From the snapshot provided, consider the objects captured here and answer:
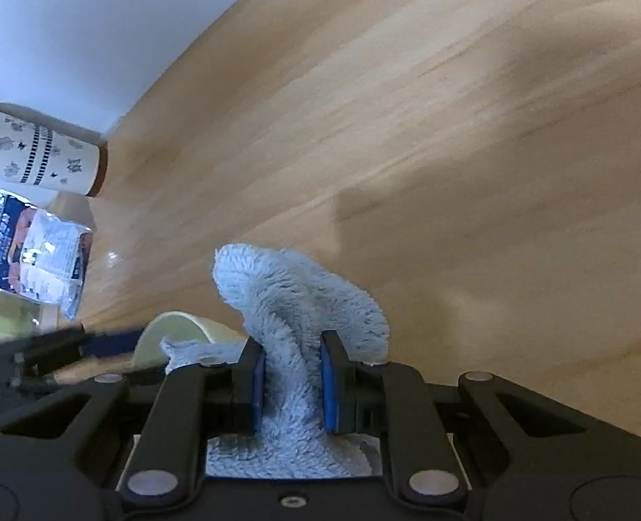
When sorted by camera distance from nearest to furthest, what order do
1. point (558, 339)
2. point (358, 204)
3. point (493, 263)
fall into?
point (558, 339) < point (493, 263) < point (358, 204)

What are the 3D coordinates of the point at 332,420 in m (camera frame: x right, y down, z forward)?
(0.003, 0.035, 0.101)

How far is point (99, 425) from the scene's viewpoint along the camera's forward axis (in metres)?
0.07

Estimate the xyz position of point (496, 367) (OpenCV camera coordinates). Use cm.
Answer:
(7.6, 4.7, 19.3)

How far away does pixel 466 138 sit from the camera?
0.709 ft

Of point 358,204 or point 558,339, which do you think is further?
point 358,204

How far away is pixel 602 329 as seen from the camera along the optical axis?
16.3cm

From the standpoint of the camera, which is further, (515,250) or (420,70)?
(420,70)

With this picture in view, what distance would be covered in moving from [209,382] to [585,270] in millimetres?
153

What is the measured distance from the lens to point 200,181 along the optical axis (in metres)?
0.37

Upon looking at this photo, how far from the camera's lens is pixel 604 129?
0.17 meters

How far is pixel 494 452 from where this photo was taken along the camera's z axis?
69 mm

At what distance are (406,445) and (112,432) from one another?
0.160 feet

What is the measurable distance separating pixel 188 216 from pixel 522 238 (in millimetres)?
271

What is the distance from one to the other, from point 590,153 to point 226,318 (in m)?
0.25

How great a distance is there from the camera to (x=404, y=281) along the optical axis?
0.23 meters

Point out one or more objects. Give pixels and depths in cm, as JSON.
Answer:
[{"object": "blue-and-white packet", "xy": [34, 263], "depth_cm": 50.6}, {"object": "fluffy terry cloth", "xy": [300, 305], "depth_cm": 13.2}]

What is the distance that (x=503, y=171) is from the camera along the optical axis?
0.660 ft
